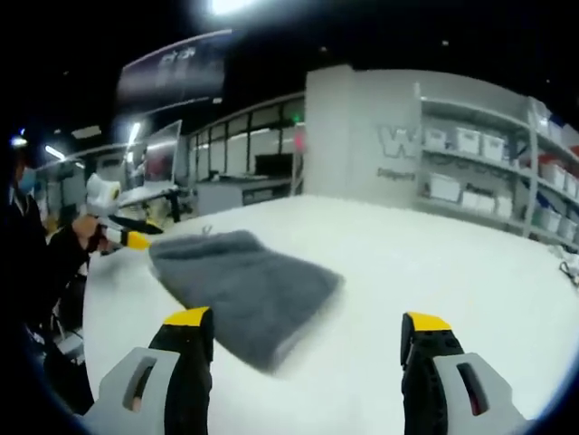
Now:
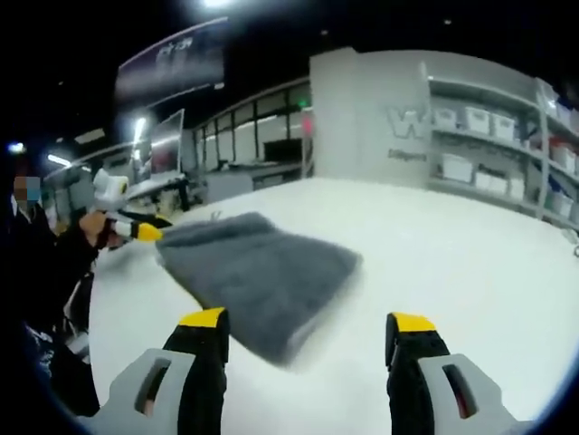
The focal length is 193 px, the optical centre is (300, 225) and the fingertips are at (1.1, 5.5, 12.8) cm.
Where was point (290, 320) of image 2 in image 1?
[276, 333]
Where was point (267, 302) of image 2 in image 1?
[254, 316]
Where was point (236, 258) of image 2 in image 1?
[226, 274]
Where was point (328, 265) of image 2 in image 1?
[312, 284]
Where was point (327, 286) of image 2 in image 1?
[310, 304]
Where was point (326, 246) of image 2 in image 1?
[310, 267]
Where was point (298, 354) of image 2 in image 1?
[283, 364]
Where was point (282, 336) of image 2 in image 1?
[268, 347]
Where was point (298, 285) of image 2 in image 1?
[284, 302]
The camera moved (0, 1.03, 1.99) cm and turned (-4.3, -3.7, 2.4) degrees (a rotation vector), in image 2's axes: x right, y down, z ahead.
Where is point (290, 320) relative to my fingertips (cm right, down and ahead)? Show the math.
Same point in image 1: (276, 333)
Lens distortion: too large to triangulate
Depth ≈ 16.0 cm
Right of the camera ≈ -0.9 cm
Down from the camera ≈ 8.6 cm
From the fingertips = (right, down, depth) - fingertips = (-0.9, 8.6, 16.0) - (1.1, 5.5, 12.8) = (-2.0, 3.1, 3.2) cm
Between the fingers? no
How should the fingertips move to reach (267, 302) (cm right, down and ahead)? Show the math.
Same point in image 1: (254, 316)
Lens distortion: small
With the camera's turn undone = (254, 316) rotated by (4.3, 3.7, -2.4) degrees = (272, 299)
Disparity in x = 272 - 267 = 5 px, too small to triangulate
Depth ≈ 18.3 cm
Right of the camera ≈ -3.4 cm
Down from the camera ≈ 7.8 cm
From the fingertips = (right, down, depth) - fingertips = (-3.4, 7.8, 18.3) - (1.1, 5.5, 12.8) = (-4.5, 2.3, 5.5) cm
Between the fingers? no
